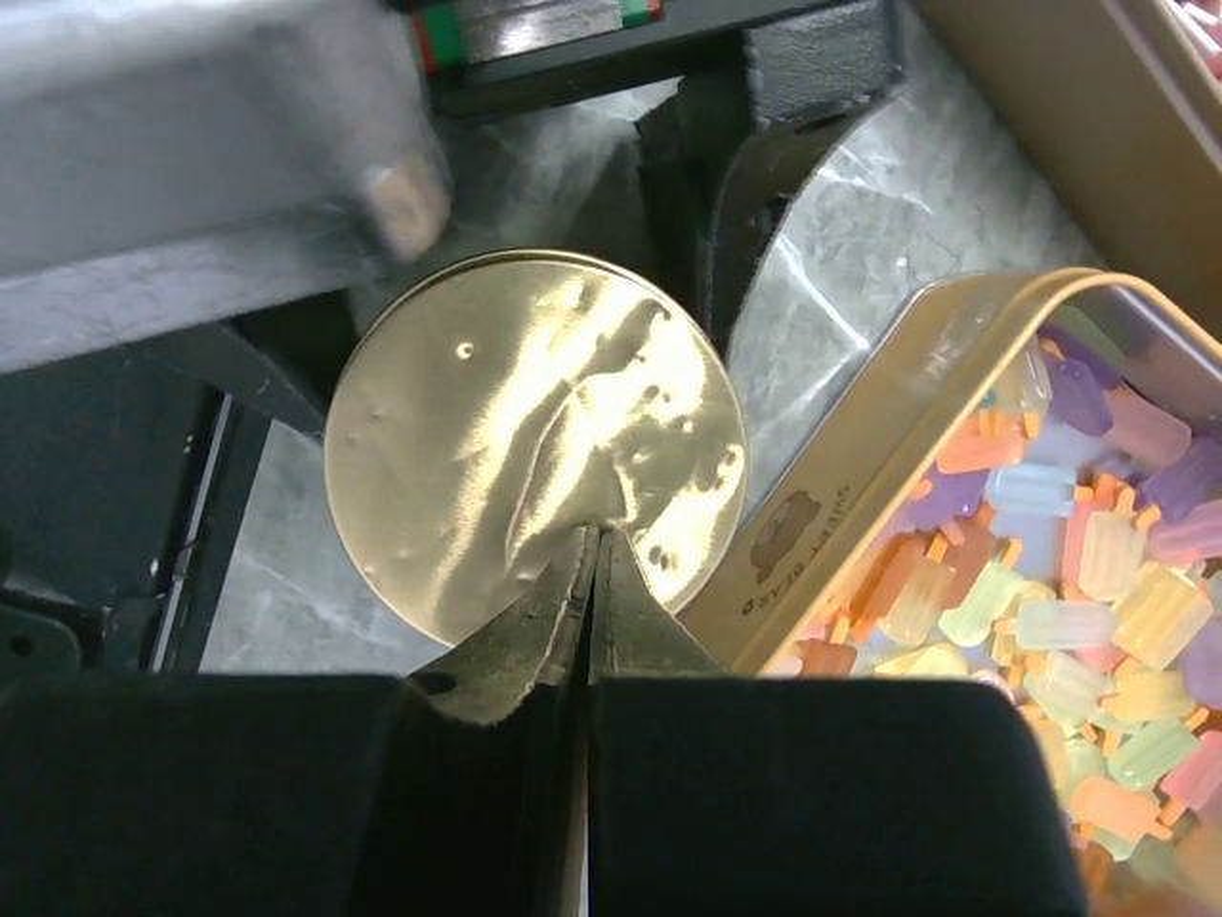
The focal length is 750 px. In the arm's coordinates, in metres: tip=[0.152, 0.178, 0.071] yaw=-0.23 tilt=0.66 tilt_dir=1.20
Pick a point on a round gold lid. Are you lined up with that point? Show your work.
Round gold lid: at (537, 396)
Spot straight below the gripper: (586, 474)
Gap right in the picture ~ -0.011 m
Gap up in the picture ~ 0.030 m
Picture right, in the arm's axes = (cos(yaw), sin(yaw)) = (cos(-0.23), sin(-0.23)) = (0.974, -0.228)
Picture up, in the arm's axes = (-sin(yaw), cos(yaw)) = (0.228, 0.974)
Move = gap right * picture right + gap up * picture up = -0.011 * (0.974, -0.228) + 0.030 * (0.228, 0.974) = (-0.004, 0.032) m
Goal = tip + move = (0.152, 0.178) + (-0.004, 0.032) = (0.148, 0.210) m
Distance to move = sqrt((-0.004)**2 + 0.032**2) = 0.032 m
Lined up (within 0.02 m)? 0.032 >= 0.02, so no
